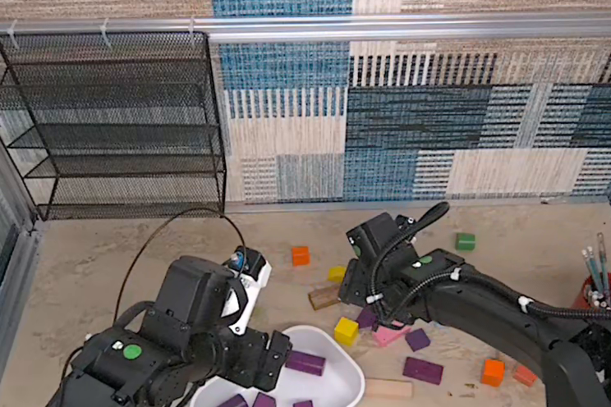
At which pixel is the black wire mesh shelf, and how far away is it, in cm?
(69, 106), 108.0 cm
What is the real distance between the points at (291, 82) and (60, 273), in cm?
53.9
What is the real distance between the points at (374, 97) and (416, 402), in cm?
52.4
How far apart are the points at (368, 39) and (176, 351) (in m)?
0.660
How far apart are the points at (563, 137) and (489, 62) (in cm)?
23.3
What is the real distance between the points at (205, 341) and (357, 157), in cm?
65.9
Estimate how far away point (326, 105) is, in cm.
110.7
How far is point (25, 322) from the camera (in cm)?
108.6
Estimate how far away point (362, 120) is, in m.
1.130
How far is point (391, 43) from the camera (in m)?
1.010
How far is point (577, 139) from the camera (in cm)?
116.7
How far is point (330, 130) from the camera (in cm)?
114.5
